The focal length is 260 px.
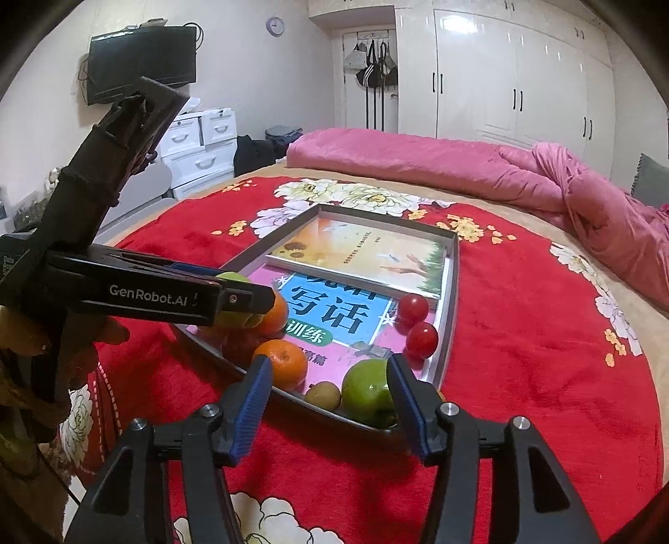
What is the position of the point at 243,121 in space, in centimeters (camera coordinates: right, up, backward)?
(-75.2, 145.3, -174.2)

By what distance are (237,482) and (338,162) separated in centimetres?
79.8

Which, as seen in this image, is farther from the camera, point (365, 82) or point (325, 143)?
point (365, 82)

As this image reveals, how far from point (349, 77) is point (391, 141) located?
9.406ft

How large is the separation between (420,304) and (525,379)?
0.121 m

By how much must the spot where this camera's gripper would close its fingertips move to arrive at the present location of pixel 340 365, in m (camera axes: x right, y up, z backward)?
(0.006, -0.020, -0.064)

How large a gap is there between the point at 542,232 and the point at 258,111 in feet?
7.666

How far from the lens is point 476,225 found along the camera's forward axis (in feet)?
1.270

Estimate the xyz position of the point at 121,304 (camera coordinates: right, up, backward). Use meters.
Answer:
(-0.080, -0.004, -0.073)

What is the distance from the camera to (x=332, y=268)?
28.2 centimetres

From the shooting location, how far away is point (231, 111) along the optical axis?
123.1 cm

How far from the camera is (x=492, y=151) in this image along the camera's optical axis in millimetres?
854

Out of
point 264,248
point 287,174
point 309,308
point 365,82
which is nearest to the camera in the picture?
point 309,308

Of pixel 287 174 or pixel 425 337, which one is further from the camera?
pixel 287 174

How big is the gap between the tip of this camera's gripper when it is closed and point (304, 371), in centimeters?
4.5

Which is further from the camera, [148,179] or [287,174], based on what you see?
[148,179]

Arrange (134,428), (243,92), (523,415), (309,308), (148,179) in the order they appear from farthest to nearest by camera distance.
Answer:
(243,92)
(148,179)
(309,308)
(523,415)
(134,428)

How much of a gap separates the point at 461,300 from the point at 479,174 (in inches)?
20.77

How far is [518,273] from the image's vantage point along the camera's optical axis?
27.7 centimetres

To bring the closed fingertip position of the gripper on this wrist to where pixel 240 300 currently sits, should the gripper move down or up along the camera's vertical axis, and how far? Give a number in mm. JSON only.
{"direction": "up", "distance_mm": 32}

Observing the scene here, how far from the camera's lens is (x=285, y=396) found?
0.460 ft

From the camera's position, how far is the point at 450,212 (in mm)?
438

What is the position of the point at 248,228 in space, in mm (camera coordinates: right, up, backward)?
(-132, 101, -382)

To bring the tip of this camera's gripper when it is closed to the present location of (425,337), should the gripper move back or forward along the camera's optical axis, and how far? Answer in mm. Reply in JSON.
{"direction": "forward", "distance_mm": 56}

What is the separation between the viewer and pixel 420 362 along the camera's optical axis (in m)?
0.193

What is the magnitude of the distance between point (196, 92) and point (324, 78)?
1.893m

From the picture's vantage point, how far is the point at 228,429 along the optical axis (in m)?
0.066
